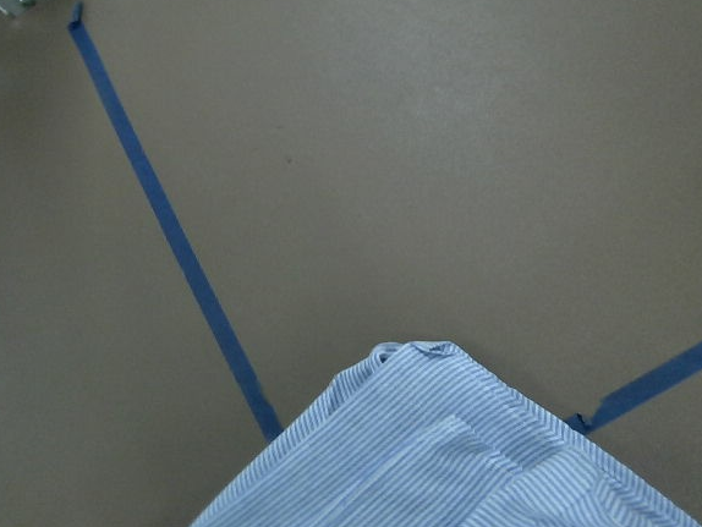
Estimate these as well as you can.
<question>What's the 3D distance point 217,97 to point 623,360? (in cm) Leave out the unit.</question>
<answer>25</answer>
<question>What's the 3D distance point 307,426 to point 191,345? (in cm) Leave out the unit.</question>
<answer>7</answer>
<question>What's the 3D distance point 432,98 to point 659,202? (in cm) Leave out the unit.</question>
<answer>12</answer>
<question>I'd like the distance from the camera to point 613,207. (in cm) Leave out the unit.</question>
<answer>26</answer>
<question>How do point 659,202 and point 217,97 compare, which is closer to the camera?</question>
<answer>point 659,202</answer>
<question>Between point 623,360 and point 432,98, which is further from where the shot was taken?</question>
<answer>point 432,98</answer>
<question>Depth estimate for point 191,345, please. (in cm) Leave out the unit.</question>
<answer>29</answer>
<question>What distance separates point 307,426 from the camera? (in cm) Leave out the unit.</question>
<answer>26</answer>
